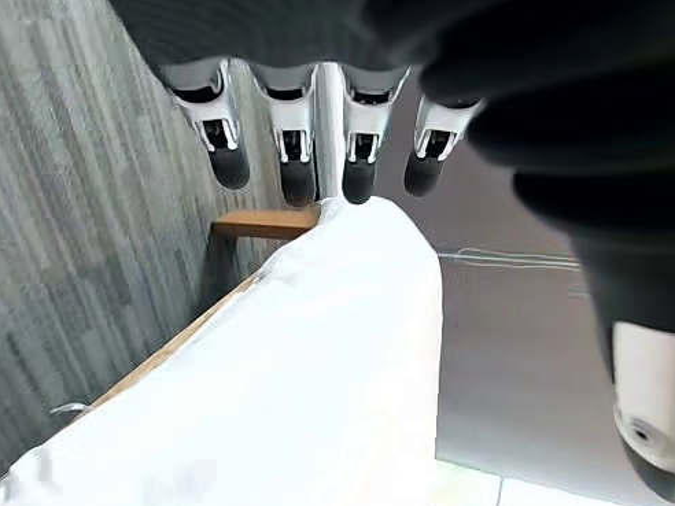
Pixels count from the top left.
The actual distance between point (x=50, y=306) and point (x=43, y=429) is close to 7.2 inches.
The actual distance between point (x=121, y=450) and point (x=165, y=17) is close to 13.2 inches.
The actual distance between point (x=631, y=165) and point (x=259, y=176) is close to 45.1 inches.
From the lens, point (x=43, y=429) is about 25.2 inches away.
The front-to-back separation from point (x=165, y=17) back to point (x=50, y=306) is 22.7 inches.
